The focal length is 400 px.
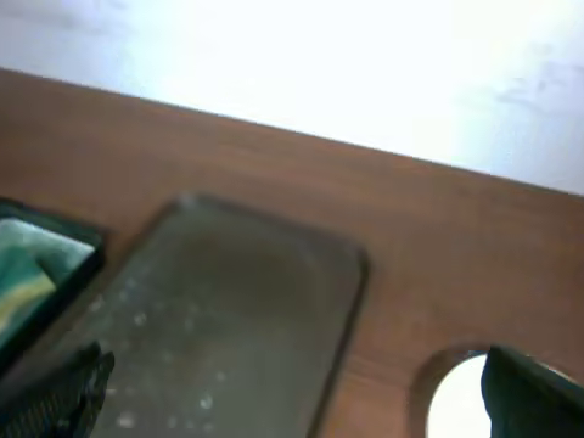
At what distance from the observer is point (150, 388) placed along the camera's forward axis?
15.33 inches

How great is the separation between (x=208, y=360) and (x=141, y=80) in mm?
589

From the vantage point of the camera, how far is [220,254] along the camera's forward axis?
51.5 centimetres

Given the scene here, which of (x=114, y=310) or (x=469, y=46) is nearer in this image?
(x=114, y=310)

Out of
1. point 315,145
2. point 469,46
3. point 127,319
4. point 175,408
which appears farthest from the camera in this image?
point 315,145

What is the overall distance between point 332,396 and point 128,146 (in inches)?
20.78

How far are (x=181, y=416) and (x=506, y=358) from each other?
0.36 meters

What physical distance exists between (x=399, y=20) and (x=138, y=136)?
1.549 ft

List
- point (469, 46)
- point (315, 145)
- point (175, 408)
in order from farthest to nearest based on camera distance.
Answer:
1. point (315, 145)
2. point (469, 46)
3. point (175, 408)

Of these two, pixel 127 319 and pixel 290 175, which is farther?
pixel 290 175

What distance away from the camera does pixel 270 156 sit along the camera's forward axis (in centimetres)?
67.8

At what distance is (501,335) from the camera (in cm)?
45.1

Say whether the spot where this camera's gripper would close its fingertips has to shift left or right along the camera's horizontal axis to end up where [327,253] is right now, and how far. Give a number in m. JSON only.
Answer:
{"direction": "right", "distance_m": 0.048}

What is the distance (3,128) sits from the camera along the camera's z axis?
70.1 centimetres

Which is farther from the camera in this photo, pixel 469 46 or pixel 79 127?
pixel 79 127

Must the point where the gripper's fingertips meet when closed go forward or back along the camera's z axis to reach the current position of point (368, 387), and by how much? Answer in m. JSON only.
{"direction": "forward", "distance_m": 0.306}

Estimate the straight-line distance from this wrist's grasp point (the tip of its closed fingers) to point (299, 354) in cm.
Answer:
34.5

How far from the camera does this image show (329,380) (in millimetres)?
404

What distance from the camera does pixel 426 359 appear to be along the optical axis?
426 mm

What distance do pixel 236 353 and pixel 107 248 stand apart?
0.23 metres

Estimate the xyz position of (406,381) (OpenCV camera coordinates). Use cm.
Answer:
(11.9, 16.8, 40.7)

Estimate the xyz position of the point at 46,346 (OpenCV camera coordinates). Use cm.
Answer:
(-25.7, 13.3, 41.1)

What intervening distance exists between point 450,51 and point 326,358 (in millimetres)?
455

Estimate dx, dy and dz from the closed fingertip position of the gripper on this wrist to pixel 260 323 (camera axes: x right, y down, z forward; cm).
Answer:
(-3.5, 8.3, 35.2)

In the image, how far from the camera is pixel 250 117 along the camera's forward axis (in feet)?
2.45

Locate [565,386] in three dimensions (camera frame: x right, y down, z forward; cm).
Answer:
(5.0, 3.0, 7.1)

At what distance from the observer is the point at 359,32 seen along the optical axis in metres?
0.58
